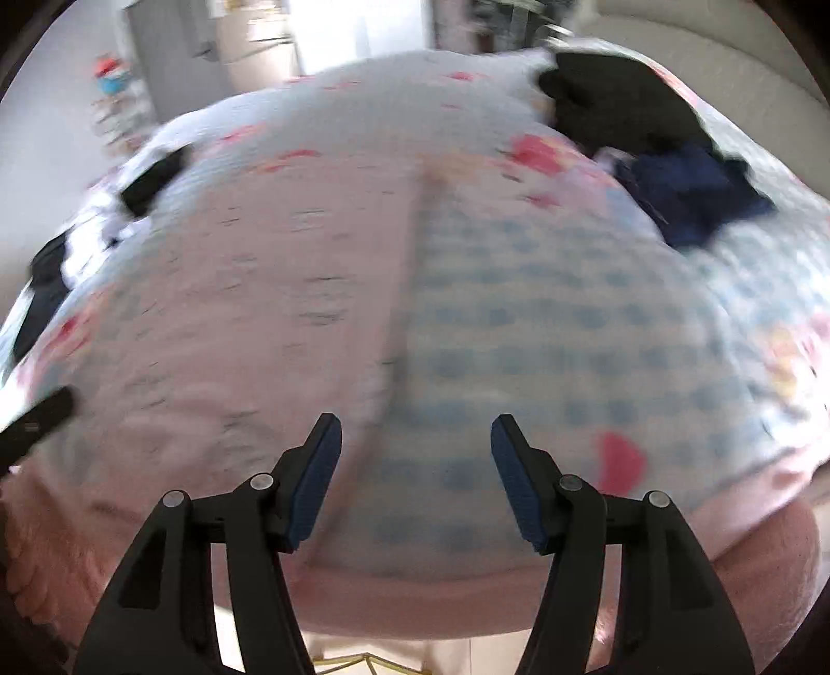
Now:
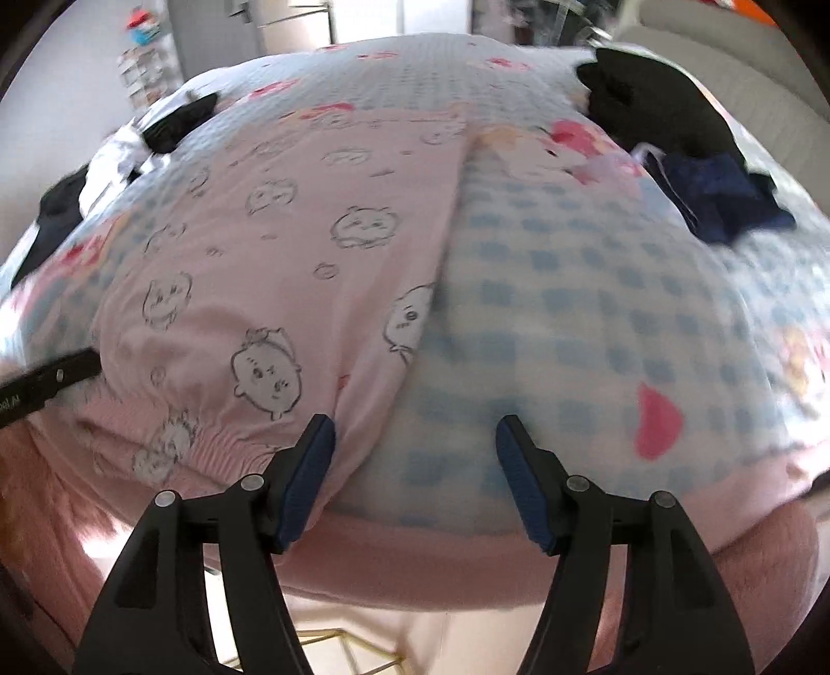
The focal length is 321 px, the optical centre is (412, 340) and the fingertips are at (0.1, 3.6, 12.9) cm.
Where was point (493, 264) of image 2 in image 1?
[448, 326]
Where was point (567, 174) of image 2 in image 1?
[527, 202]
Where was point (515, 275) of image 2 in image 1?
[471, 335]
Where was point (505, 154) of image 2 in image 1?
[463, 189]
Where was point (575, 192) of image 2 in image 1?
[535, 223]
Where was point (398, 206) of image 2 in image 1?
[356, 268]
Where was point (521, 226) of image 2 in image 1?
[478, 278]
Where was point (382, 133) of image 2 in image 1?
[341, 182]
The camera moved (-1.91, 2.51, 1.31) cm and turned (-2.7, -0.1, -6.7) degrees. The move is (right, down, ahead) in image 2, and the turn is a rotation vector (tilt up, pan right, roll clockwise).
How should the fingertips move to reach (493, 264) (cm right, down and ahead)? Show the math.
Same point in image 1: (448, 326)
Lens distortion: small
Corrected for the turn = (448, 326) rotated by (2.7, 0.1, 6.7) degrees = (451, 315)
Shift in y = 315 − 264 = 51 px
Pixels from centre = 315 − 340 = -25 px
Depth = (focal length × move down − pixels from centre × move ahead) / shift = (321 × 2.51 − (-25) × 1.31) / 51 = (805.71 − (-32.75)) / 51 = 838.46 / 51 = 16.4 cm
Right of the camera ≈ 4.3 cm
Down from the camera ≈ -4.1 cm
Offset = (right, down, depth) − fingertips = (4.3, -4.1, 16.4) − (0.1, 3.6, 12.9) = (4.2, -7.7, 3.5) cm
Is that point where the fingertips would close? no
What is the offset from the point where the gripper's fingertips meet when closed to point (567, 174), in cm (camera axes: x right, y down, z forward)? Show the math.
Same point in image 1: (527, 202)
Lens distortion: too large to triangulate
Depth by eye ≈ 22.4 cm
Right of the camera ≈ 13.2 cm
Down from the camera ≈ -14.1 cm
Offset = (right, down, depth) − fingertips = (13.2, -14.1, 22.4) − (0.1, 3.6, 12.9) = (13.1, -17.7, 9.5) cm
Is that point where the fingertips would close? no
